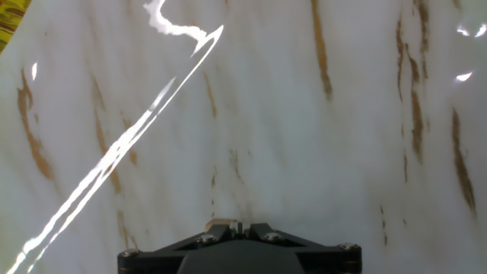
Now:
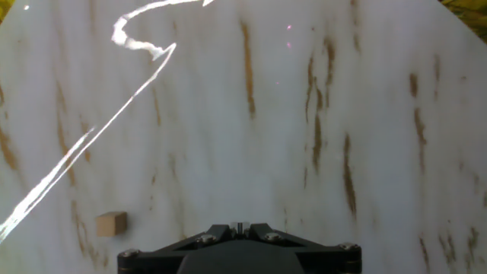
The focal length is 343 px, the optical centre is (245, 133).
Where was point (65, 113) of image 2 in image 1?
[103, 111]
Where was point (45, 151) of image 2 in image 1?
[83, 155]
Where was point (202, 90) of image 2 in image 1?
[264, 72]
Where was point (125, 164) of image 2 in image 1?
[177, 165]
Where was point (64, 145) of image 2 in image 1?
[104, 148]
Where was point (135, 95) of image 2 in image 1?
[181, 84]
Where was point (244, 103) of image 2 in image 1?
[318, 83]
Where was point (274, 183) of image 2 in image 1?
[363, 177]
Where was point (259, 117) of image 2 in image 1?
[337, 98]
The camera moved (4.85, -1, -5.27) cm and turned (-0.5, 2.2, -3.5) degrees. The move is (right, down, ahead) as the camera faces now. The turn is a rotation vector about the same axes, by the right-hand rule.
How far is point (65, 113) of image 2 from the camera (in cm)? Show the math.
Same point in image 1: (103, 111)
Lens distortion: small
With the camera's turn undone = (103, 111) rotated by (0.5, -2.2, 3.5) degrees = (89, 98)
Parallax in x = 89 - 65 = 24 px
Pixels from centre = 89 - 245 = -156 px
Depth = (focal length * move right - pixels from centre * move ahead) / parallax = (343 * 4.85 - (-156) * (-5.27)) / 24 = (1663.55 - 822.12) / 24 = 841.43 / 24 = 35.1 cm
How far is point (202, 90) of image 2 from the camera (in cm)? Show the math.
Same point in image 1: (264, 72)
Lens distortion: small
With the camera's turn undone = (264, 72) rotated by (0.5, -2.2, 3.5) degrees = (255, 70)
Parallax in x = 255 - 202 = 53 px
Pixels from centre = 255 - 245 = 10 px
Depth = (focal length * move right - pixels from centre * move ahead) / parallax = (343 * 4.85 - 10 * (-5.27)) / 53 = (1663.55 - (-52.7)) / 53 = 1716.25 / 53 = 32.4 cm
